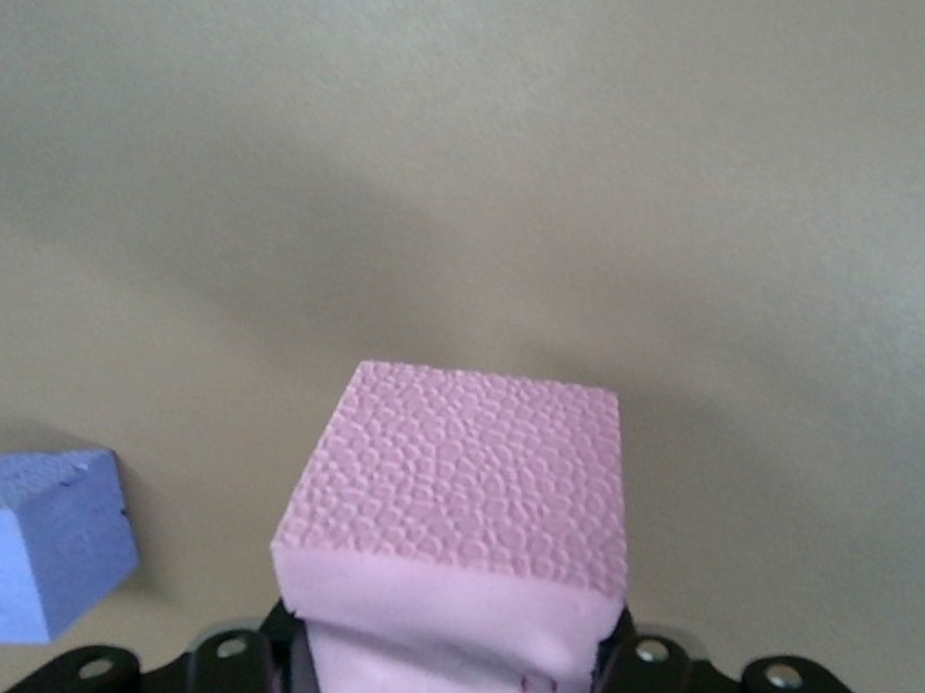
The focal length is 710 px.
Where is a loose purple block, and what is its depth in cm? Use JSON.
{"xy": [26, 545], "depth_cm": 27.5}
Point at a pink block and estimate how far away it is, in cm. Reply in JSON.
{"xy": [454, 509], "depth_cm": 12.5}
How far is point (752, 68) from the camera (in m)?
0.252
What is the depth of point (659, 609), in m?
0.315
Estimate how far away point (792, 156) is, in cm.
25.8
